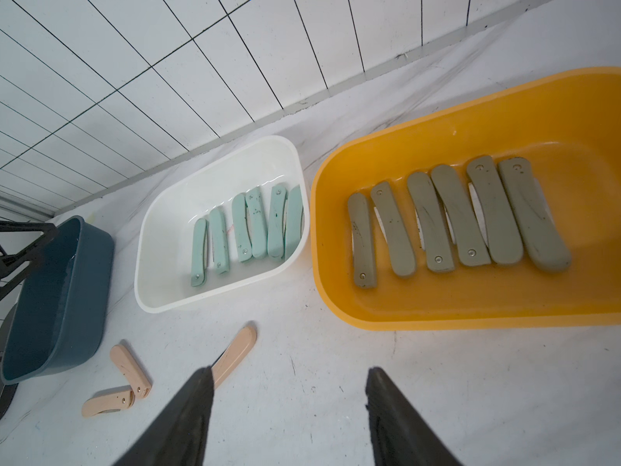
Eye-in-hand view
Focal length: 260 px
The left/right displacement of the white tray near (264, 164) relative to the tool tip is 3.7 centimeters left.
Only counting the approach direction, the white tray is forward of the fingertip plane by 28.3 centimeters.
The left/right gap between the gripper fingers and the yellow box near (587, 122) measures 23.3 centimeters right.
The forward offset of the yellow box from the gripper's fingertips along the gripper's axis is 15.9 centimeters.
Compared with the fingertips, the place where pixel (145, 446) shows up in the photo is lower.
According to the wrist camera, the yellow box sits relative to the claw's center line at 6.9 centimeters up.
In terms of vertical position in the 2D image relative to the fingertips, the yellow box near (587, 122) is further up.
